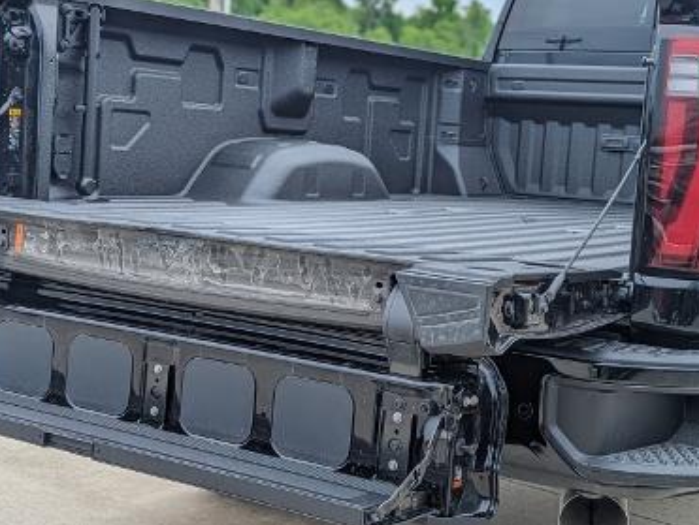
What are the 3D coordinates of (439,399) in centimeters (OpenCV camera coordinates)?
(19, 29, 278)

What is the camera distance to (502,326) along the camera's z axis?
2612 millimetres

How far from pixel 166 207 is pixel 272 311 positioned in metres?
0.92

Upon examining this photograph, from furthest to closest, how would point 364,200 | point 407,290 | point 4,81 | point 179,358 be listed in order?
point 364,200
point 4,81
point 179,358
point 407,290

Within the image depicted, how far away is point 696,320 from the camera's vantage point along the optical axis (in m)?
2.84

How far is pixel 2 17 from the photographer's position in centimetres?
374

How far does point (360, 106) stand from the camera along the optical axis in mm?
4862

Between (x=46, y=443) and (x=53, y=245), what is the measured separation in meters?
0.54

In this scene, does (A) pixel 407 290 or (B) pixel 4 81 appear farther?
(B) pixel 4 81

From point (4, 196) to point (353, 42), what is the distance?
130 cm

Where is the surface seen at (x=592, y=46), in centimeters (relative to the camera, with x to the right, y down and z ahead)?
(106, -94, 579)

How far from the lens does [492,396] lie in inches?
111

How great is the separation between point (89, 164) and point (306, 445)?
139cm

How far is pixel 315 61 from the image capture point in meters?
4.44

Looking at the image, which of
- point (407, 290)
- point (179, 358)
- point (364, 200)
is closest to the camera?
point (407, 290)

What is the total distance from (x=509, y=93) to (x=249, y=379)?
9.03 ft

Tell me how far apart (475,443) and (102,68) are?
1.73m

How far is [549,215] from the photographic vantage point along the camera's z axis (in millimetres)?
4629

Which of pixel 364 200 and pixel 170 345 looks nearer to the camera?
pixel 170 345

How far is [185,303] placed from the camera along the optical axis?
129 inches

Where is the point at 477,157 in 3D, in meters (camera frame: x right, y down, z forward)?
(0.53, -0.44, 5.50)

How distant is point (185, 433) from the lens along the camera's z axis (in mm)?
3184

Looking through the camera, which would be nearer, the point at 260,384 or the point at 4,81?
the point at 260,384
